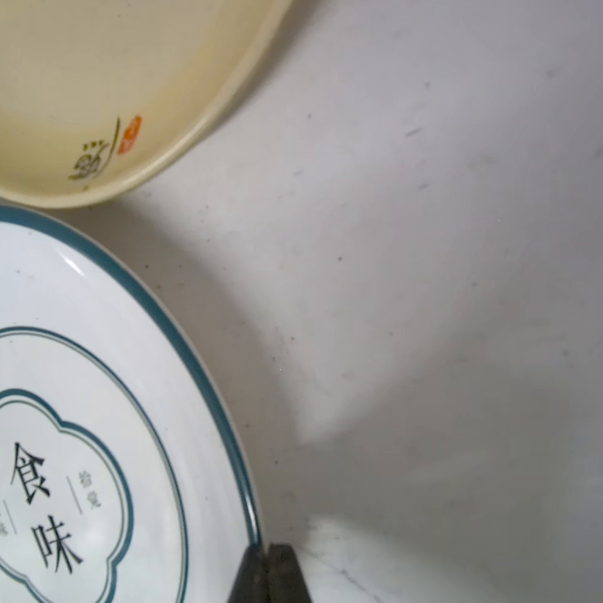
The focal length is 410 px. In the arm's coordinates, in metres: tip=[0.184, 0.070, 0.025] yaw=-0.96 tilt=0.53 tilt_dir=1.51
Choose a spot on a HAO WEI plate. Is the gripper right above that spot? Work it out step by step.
HAO WEI plate: pixel (55, 506)
Where the gripper would land: (286, 524)
Error right in the picture ≈ -0.085 m
Error up in the picture ≈ -0.013 m, ignoring height (the point only appears above the landing spot because of the viewpoint)
Picture right, in the arm's axes = (cos(yaw), sin(yaw)) = (cos(-0.96), sin(-0.96)) = (0.574, -0.819)
Picture up, in the arm's axes = (-sin(yaw), cos(yaw)) = (0.819, 0.574)
Move = error right × picture right + error up × picture up = -0.085 × (0.574, -0.819) + (-0.013) × (0.819, 0.574) = (-0.059, 0.062) m
New position = tip + move = (0.184, 0.070) + (-0.059, 0.062) = (0.125, 0.132) m
Distance to move = √((-0.059)² + 0.062²) = 0.086 m
Lined up (within 0.02 m)? 0.086 ≥ 0.02, so no
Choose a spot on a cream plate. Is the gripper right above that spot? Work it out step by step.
Cream plate: pixel (67, 73)
Where the gripper would land: (286, 524)
Error right in the picture ≈ -0.068 m
Error up in the picture ≈ 0.115 m
Picture right, in the arm's axes = (cos(yaw), sin(yaw)) = (cos(-0.96), sin(-0.96)) = (0.574, -0.819)
Picture up, in the arm's axes = (-sin(yaw), cos(yaw)) = (0.819, 0.574)
Move = error right × picture right + error up × picture up = -0.068 × (0.574, -0.819) + 0.115 × (0.819, 0.574) = (0.055, 0.122) m
New position = tip + move = (0.184, 0.070) + (0.055, 0.122) = (0.239, 0.192) m
Distance to move = √(0.055² + 0.122²) = 0.134 m
Lined up (within 0.02 m)? 0.134 ≥ 0.02, so no
